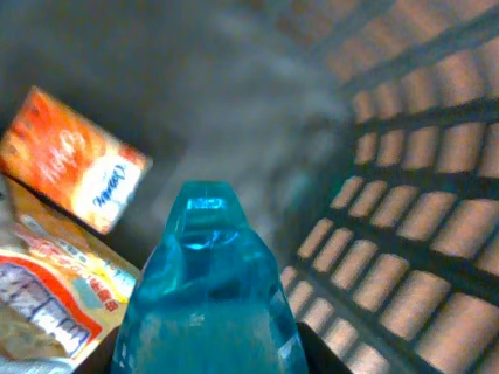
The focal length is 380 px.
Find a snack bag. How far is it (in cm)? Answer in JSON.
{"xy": [59, 153], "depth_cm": 21.2}
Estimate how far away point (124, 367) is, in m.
0.075
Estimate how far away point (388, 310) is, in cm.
15.5
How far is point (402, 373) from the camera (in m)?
0.133
